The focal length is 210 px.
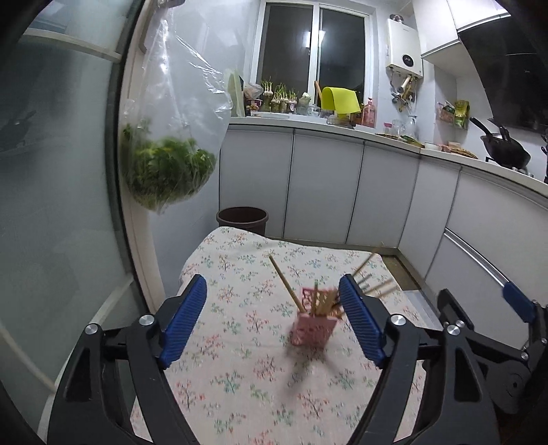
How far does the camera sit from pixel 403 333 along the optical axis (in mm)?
61

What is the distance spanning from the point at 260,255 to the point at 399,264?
1.075 meters

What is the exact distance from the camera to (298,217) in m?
1.230

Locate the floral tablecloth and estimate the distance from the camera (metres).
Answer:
(239, 376), 0.288 metres

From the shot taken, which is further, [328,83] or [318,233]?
[328,83]

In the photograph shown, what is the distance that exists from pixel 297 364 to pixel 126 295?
325mm

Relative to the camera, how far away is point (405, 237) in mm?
1189

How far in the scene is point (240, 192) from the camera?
1.189 m

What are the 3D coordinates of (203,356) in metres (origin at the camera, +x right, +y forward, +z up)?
(-0.128, 0.313, -0.241)

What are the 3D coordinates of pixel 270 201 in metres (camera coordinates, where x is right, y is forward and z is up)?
(-0.022, 1.201, 0.130)

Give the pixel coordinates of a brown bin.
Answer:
(242,219)

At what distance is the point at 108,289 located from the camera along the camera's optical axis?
24.5 cm

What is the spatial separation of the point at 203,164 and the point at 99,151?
0.164m

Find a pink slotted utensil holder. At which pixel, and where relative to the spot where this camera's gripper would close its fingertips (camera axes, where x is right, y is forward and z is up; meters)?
(313, 323), offset (0.068, 0.198, -0.136)

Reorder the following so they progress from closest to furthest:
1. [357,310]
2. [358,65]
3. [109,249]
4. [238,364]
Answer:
[357,310] → [109,249] → [238,364] → [358,65]

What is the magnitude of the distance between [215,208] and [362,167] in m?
0.864

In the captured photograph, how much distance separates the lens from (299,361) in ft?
1.081

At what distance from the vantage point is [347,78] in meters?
1.450

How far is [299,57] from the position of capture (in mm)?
1399

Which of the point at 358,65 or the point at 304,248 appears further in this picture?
the point at 358,65
